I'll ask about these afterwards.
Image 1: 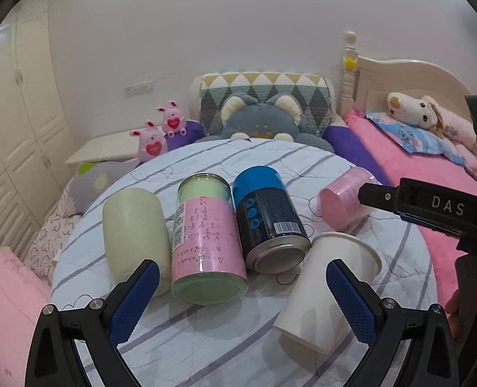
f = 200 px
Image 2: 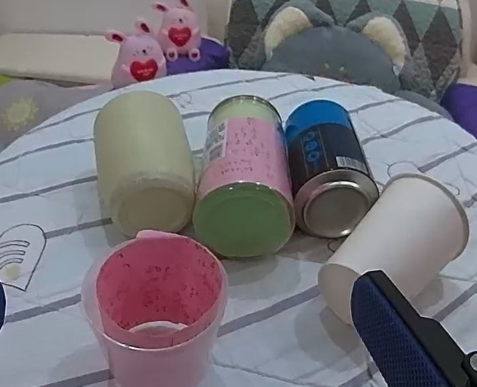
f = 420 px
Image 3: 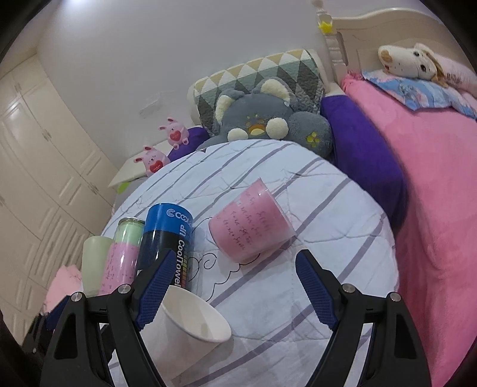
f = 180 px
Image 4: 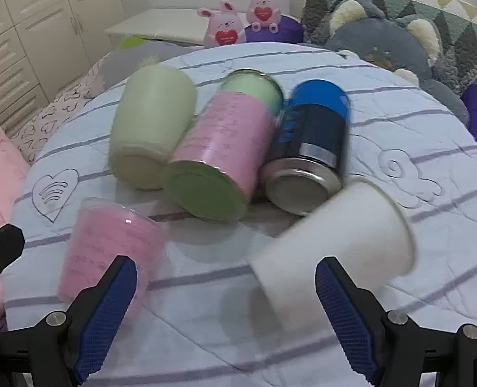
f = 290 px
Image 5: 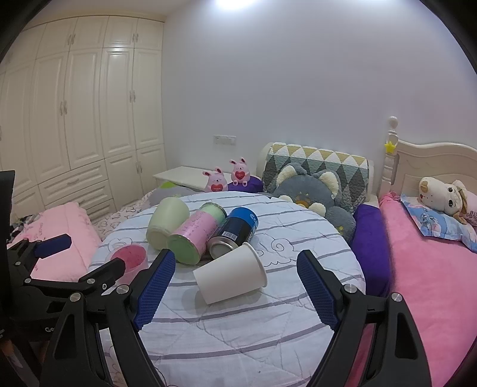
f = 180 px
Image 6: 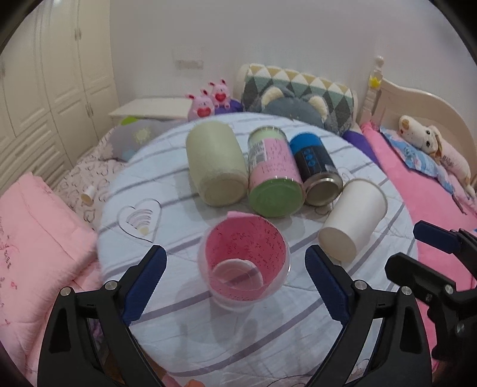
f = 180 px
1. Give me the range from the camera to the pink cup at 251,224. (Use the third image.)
16.0 centimeters.
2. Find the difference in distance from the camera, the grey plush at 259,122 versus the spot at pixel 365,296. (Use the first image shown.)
75.1 centimeters.
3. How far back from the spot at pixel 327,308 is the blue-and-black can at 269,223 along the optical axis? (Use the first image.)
6.1 centimeters.
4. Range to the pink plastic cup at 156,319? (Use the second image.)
23.5 centimeters.
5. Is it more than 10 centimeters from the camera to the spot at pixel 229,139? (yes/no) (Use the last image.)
Yes.
